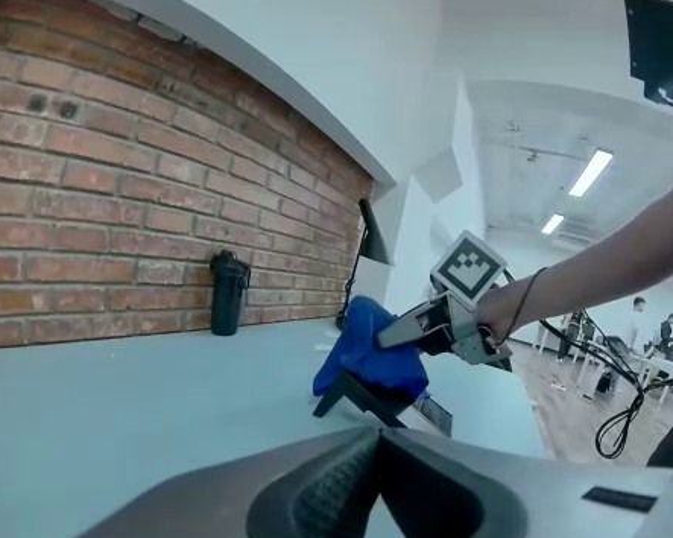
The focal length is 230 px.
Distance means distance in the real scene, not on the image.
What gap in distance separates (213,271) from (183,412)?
1.199 ft

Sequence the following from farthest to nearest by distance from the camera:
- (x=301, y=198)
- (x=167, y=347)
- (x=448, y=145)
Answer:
1. (x=448, y=145)
2. (x=301, y=198)
3. (x=167, y=347)

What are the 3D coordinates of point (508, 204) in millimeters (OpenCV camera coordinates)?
(3524, -1523, 4032)

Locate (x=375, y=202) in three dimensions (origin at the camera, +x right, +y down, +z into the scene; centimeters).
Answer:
(18.3, -32.2, 109.8)

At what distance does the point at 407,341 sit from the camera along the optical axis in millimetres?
274

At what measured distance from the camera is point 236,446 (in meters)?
0.231

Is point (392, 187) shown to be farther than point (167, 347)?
Yes

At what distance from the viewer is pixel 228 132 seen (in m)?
0.570

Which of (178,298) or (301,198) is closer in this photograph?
(178,298)

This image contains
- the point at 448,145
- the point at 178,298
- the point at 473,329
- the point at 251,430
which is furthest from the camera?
the point at 448,145

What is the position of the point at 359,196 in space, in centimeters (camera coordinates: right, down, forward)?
(9.8, -33.5, 105.8)

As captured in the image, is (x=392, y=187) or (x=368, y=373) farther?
(x=392, y=187)

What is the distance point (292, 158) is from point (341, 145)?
196mm

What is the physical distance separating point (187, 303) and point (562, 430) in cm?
295.4

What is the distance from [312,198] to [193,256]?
17.56 inches

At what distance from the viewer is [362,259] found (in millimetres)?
1087

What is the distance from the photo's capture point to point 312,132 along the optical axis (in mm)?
781

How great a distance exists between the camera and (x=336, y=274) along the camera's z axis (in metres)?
1.019

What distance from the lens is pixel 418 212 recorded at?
114.2cm

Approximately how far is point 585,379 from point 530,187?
3.876 metres

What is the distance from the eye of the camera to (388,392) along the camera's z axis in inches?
11.08

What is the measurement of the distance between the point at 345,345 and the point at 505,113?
3258 mm

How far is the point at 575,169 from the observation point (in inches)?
86.05
